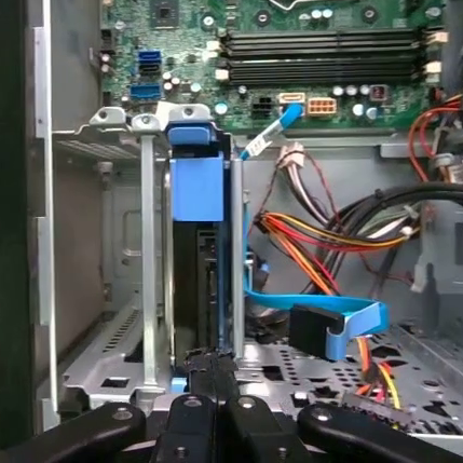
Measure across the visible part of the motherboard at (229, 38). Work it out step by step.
Real size ≈ 23.5 cm
Opposite edges: (101, 38), (444, 38)
Apparent size = 444 - 101 = 343 px
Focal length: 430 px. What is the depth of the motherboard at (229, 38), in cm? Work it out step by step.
Distance = focal length · real size / apparent size = 430 · 23.5 / 343 = 29.5 cm
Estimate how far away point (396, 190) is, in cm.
25.8
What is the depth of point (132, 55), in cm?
31.8
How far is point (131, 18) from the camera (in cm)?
31.7
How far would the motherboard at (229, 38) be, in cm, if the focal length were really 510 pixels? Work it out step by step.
Distance = focal length · real size / apparent size = 510 · 23.5 / 343 = 34.9 cm
